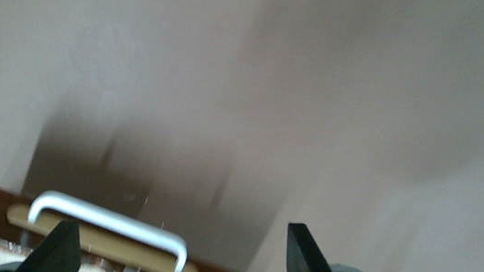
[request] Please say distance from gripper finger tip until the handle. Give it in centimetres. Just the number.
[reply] 22.3
